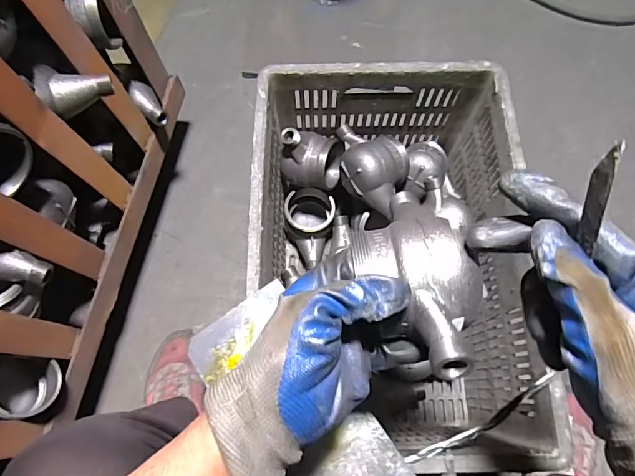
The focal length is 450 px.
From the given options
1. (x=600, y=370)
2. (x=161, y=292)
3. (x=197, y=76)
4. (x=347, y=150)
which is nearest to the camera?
(x=600, y=370)

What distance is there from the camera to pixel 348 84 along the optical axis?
58.3 centimetres

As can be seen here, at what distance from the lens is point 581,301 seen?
0.713 feet

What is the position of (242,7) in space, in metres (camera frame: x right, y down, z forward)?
(-0.153, -0.468, 0.911)

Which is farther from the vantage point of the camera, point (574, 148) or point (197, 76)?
point (197, 76)

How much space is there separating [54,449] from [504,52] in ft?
3.067

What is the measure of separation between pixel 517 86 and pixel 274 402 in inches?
30.82

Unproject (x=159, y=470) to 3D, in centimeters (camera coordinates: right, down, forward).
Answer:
(-8.4, 12.5, 24.1)

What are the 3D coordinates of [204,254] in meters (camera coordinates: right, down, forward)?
(-0.196, 0.029, 0.776)

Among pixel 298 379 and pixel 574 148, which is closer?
pixel 298 379

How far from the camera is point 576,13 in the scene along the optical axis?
911mm

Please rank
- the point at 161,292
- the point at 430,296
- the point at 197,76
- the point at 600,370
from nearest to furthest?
the point at 600,370, the point at 430,296, the point at 161,292, the point at 197,76

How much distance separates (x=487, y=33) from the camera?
2.957 ft

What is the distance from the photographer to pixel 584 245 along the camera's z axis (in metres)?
0.232

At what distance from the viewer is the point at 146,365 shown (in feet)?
2.342

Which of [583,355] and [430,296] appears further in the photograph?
[430,296]

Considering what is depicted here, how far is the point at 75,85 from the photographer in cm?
47.3

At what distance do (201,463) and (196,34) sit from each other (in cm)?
84.5

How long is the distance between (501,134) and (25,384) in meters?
0.666

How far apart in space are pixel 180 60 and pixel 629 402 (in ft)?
2.853

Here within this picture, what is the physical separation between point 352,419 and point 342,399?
192mm

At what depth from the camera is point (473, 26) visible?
90.7 centimetres

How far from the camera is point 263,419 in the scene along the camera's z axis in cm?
24.0
